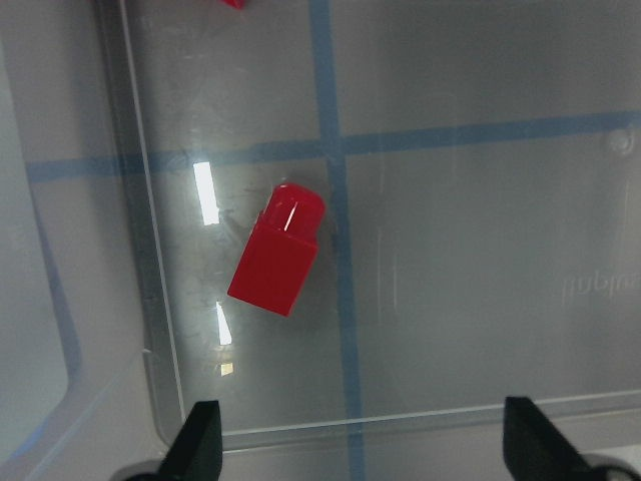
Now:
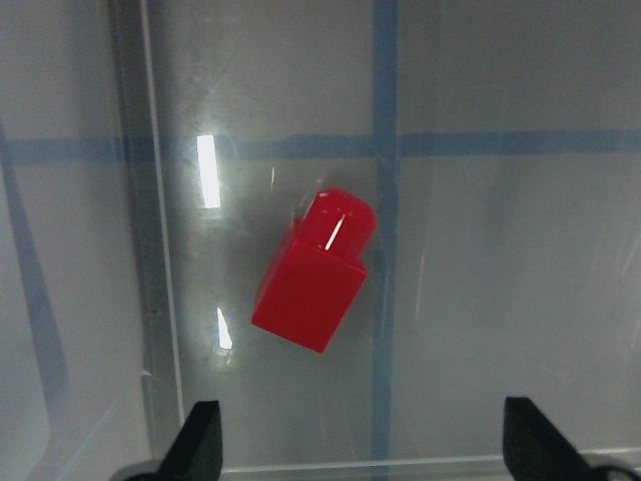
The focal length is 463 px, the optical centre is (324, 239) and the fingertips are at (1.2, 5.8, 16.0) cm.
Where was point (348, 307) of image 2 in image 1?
[305, 275]
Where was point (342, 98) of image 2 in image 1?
[292, 111]
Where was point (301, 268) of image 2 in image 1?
[266, 245]
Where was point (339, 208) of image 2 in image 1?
[292, 198]
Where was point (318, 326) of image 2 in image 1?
[282, 293]
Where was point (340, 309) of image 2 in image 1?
[299, 277]
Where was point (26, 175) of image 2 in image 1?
[41, 191]
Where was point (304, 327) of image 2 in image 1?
[272, 293]
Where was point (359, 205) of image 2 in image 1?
[309, 194]
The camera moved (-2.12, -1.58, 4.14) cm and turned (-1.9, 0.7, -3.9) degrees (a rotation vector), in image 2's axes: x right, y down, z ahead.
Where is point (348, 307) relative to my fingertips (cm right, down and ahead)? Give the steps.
In image 1: (305, 275)
Lens distortion: small
With the camera's turn undone = (305, 275) rotated by (1.9, -0.7, 3.9) degrees = (297, 258)
Shift in x = 297 − 348 = -51 px
Pixels from centre = 297 − 324 = -27 px
Depth = (focal length × move right − pixels from centre × move ahead) / shift = (463 × (-2.12) − (-27) × 4.14) / (-51) = (-981.56 − (-111.78)) / (-51) = -869.78 / (-51) = 17.1 cm
Right of the camera = (x − centre x) × depth / focal length = (348 − 324) × 17.1 / 463 = 0.9 cm
Down from the camera = (y − centre y) × depth / focal length = (307 − 239) × 17.1 / 463 = 2.5 cm
From the fingertips = (right, down, depth) − fingertips = (0.9, 2.5, 17.1) − (1.2, 5.8, 16.0) = (-0.3, -3.3, 1.1) cm
Between the fingers? no
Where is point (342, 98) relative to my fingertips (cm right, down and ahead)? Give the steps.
In image 1: (292, 111)
Lens distortion: small
With the camera's turn undone = (292, 111) rotated by (1.9, -0.7, 3.9) degrees = (295, 92)
Shift in x = 295 − 342 = -47 px
Pixels from centre = 295 − 324 = -29 px
Depth = (focal length × move right − pixels from centre × move ahead) / shift = (463 × (-2.12) − (-29) × 4.14) / (-47) = (-981.56 − (-120.06)) / (-47) = -861.5 / (-47) = 18.3 cm
Right of the camera = (x − centre x) × depth / focal length = (342 − 324) × 18.3 / 463 = 0.7 cm
Down from the camera = (y − centre y) × depth / focal length = (98 − 239) × 18.3 / 463 = -5.6 cm
From the fingertips = (right, down, depth) − fingertips = (0.7, -5.6, 18.3) − (1.2, 5.8, 16.0) = (-0.5, -11.4, 2.3) cm
Between the fingers? no
